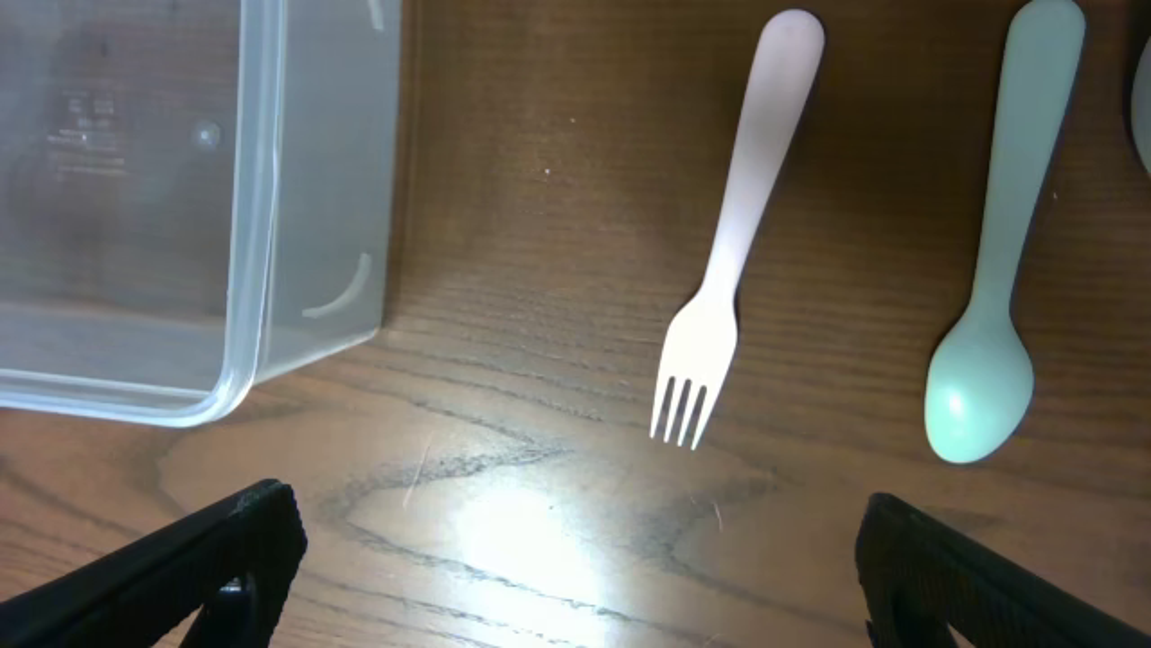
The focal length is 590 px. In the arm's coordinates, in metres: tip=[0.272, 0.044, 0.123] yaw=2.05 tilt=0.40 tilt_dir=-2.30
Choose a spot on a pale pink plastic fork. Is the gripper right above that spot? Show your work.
Pale pink plastic fork: at (702, 339)
Going straight down, the gripper lands at: (622, 392)
Error right in the picture ≈ 0.029 m
Error up in the picture ≈ 0.022 m
Picture right, in the arm's axes = (cos(yaw), sin(yaw)) = (cos(2.05), sin(2.05)) = (-0.461, 0.887)
Picture up, in the arm's axes = (-sin(yaw), cos(yaw)) = (-0.887, -0.461)
Move = error right · picture right + error up · picture up = 0.029 · (-0.461, 0.887) + 0.022 · (-0.887, -0.461) = (-0.033, 0.016) m
Goal = tip + move = (0.272, 0.044) + (-0.033, 0.016) = (0.239, 0.060) m
Distance to move = √((-0.033)² + 0.016²) = 0.037 m
Lined up (within 0.02 m)? 0.037 ≥ 0.02, so no
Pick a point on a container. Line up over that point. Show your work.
Container: at (198, 110)
Going straight down, the gripper lands at: (622, 392)
Error right in the picture ≈ -0.179 m
Error up in the picture ≈ 0.113 m
Picture right, in the arm's axes = (cos(yaw), sin(yaw)) = (cos(2.05), sin(2.05)) = (-0.461, 0.887)
Picture up, in the arm's axes = (-sin(yaw), cos(yaw)) = (-0.887, -0.461)
Move = error right · picture right + error up · picture up = -0.179 · (-0.461, 0.887) + 0.113 · (-0.887, -0.461) = (-0.018, -0.211) m
Goal = tip + move = (0.272, 0.044) + (-0.018, -0.211) = (0.254, -0.167) m
Distance to move = √((-0.018)² + (-0.211)²) = 0.212 m
Lined up before the move (within 0.02 m)? 0.212 ≥ 0.02, so no
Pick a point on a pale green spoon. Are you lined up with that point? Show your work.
Pale green spoon: at (981, 377)
Going straight down, the gripper lands at: (622, 392)
Error right in the picture ≈ 0.125 m
Error up in the picture ≈ 0.012 m
Picture right, in the arm's axes = (cos(yaw), sin(yaw)) = (cos(2.05), sin(2.05)) = (-0.461, 0.887)
Picture up, in the arm's axes = (-sin(yaw), cos(yaw)) = (-0.887, -0.461)
Move = error right · picture right + error up · picture up = 0.125 · (-0.461, 0.887) + 0.012 · (-0.887, -0.461) = (-0.068, 0.105) m
Goal = tip + move = (0.272, 0.044) + (-0.068, 0.105) = (0.204, 0.149) m
Distance to move = √((-0.068)² + 0.105²) = 0.125 m
Lined up (within 0.02 m)? 0.125 ≥ 0.02, so no
